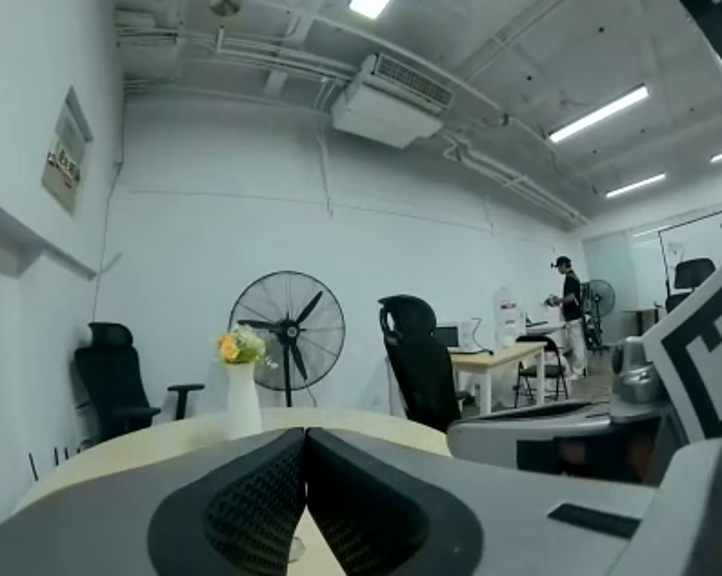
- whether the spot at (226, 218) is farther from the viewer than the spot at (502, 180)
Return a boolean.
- false
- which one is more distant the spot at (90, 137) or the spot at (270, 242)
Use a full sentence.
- Of the spot at (90, 137) and the spot at (270, 242), the one farther from the camera is the spot at (270, 242).
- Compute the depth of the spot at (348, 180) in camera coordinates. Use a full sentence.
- The z-distance from the camera to the spot at (348, 180) is 2.62 metres.
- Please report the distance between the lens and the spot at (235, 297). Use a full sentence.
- Measured from the camera, the spot at (235, 297) is 1.85 metres away.
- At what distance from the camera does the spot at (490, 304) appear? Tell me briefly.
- The spot at (490, 304) sits 3.64 metres from the camera.
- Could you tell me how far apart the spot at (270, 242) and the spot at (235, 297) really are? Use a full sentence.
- In the real scene, the spot at (270, 242) and the spot at (235, 297) are separated by 0.52 metres, point to point.
